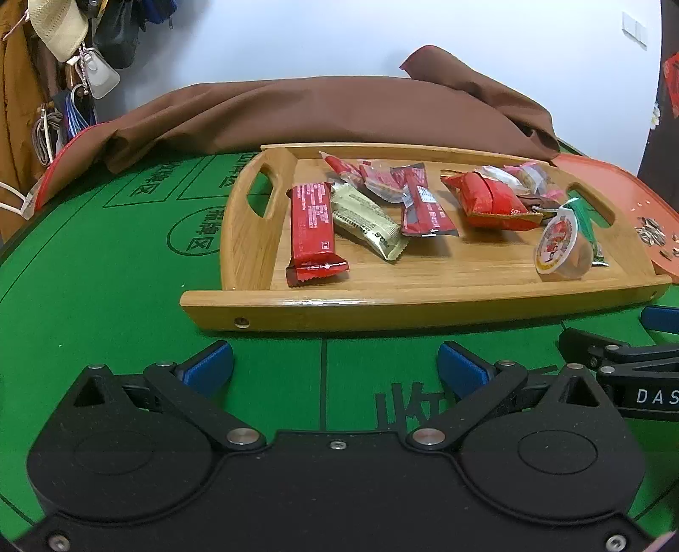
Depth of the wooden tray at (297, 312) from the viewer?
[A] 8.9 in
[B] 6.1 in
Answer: B
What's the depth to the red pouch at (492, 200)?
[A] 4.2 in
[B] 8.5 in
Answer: B
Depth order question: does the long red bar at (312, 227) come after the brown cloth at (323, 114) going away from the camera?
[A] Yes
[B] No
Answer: B
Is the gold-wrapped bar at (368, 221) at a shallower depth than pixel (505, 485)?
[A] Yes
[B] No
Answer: B
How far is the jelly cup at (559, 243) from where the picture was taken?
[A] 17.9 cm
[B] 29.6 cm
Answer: A
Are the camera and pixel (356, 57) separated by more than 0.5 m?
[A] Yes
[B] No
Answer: A
